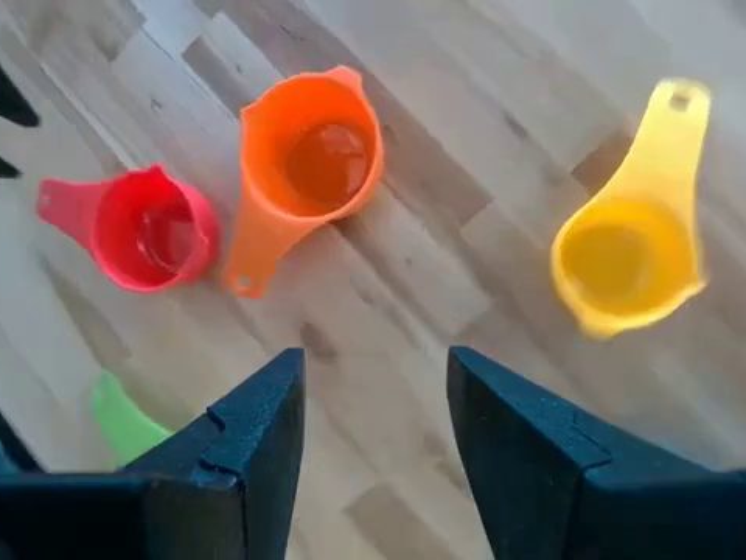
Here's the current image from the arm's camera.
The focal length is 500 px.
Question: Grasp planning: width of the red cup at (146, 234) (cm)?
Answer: 9.6

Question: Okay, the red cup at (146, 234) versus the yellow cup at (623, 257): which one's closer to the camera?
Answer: yellow cup

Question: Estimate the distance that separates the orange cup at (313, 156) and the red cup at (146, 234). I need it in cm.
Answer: 13.9

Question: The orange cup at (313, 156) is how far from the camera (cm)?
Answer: 34.4

